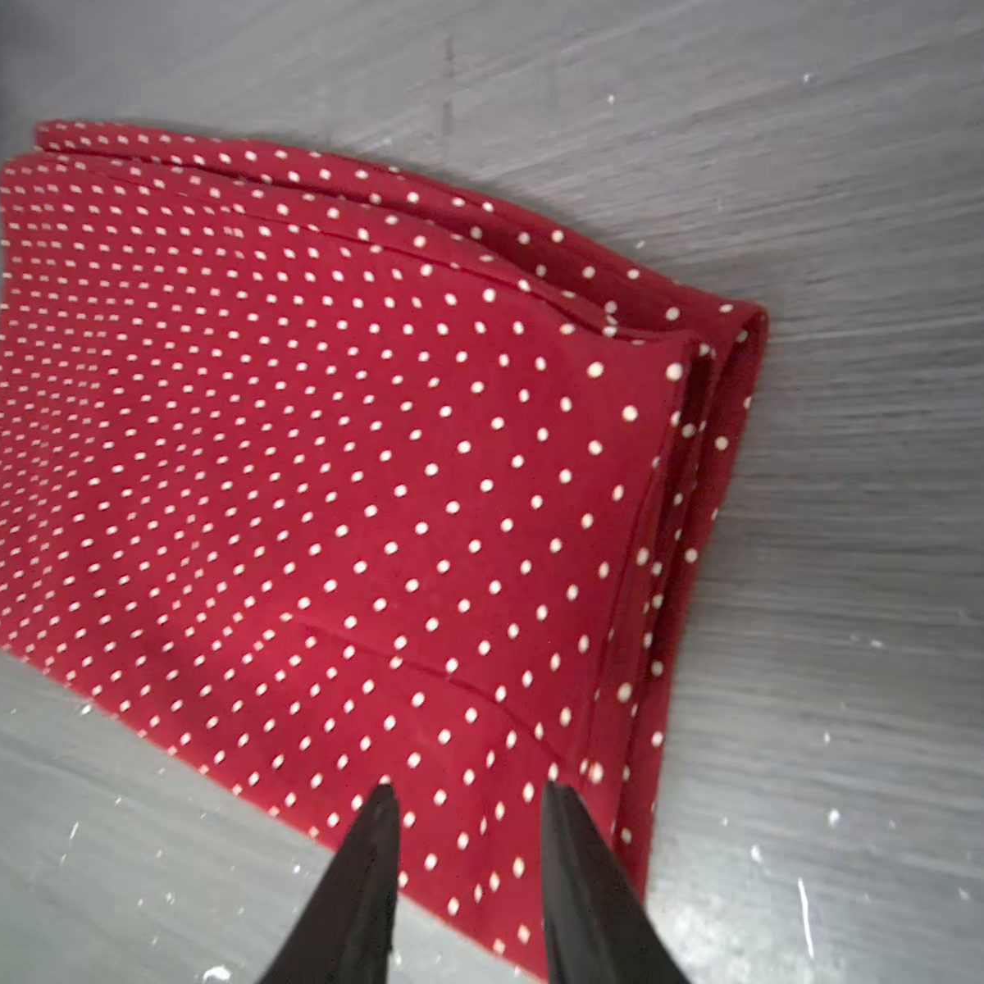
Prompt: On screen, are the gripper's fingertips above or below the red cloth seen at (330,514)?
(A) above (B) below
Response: B

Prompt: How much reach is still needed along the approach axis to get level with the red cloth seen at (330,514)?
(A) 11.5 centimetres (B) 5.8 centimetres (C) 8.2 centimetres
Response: A

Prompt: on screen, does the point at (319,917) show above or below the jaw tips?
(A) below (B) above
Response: A

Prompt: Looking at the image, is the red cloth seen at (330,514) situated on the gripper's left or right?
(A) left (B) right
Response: A

